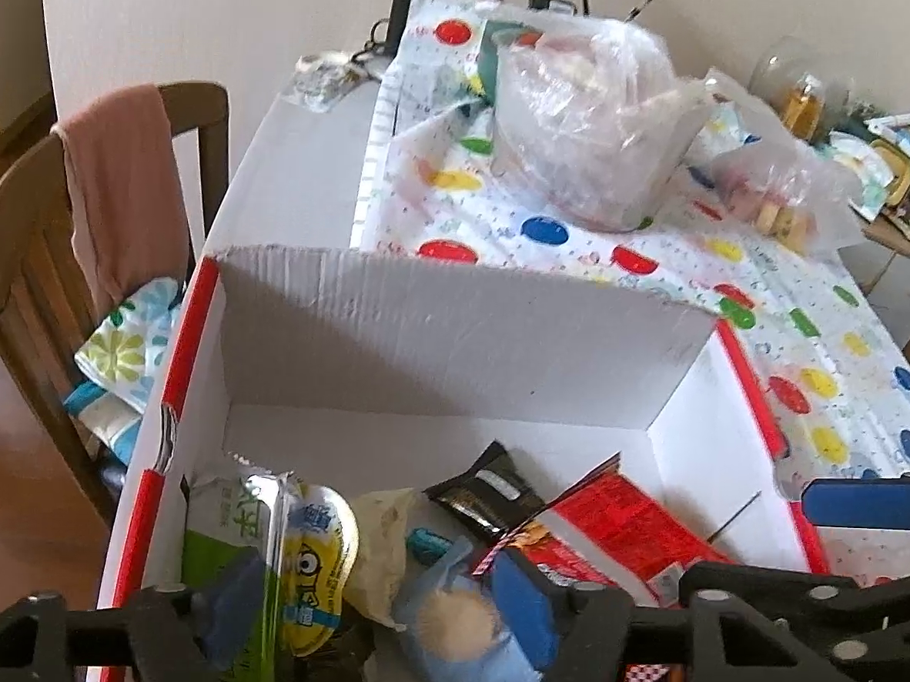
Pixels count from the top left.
Prompt: If the black packet at pixel (491, 496) and the yellow snack pack at pixel (319, 548) were swept rightward together in the camera's view, which of the black packet at pixel (491, 496) or the yellow snack pack at pixel (319, 548) would be at the back, liable to be bumped from behind?
(A) the black packet
(B) the yellow snack pack
Response: (B)

Prompt: Suppose each object is pasted where the other one was. Is the yellow snack pack at pixel (319, 548) now to the right or left of the black packet at pixel (491, 496)?
(A) left
(B) right
Response: (B)

